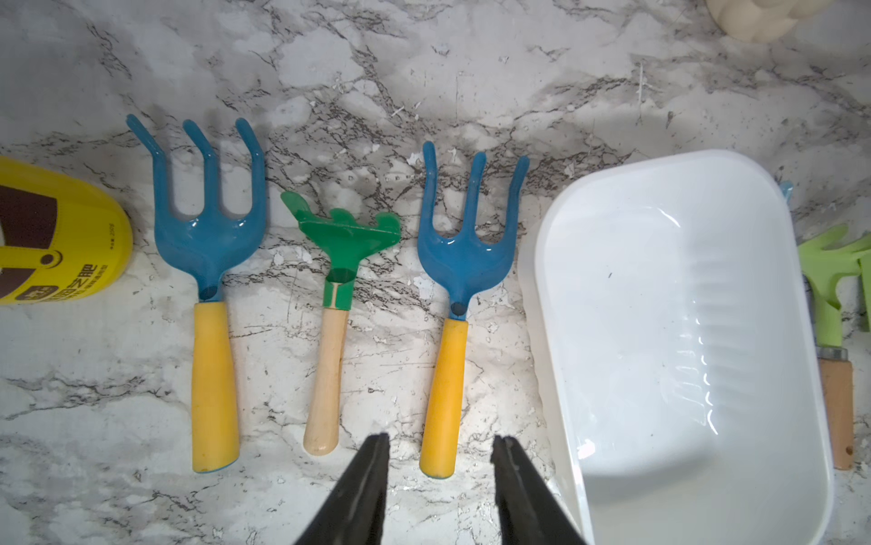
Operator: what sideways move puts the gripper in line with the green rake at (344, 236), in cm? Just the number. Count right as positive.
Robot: -6.6
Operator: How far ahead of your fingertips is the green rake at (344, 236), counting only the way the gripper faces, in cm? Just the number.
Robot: 14.1
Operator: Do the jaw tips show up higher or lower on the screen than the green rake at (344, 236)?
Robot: lower
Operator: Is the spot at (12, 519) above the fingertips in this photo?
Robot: no
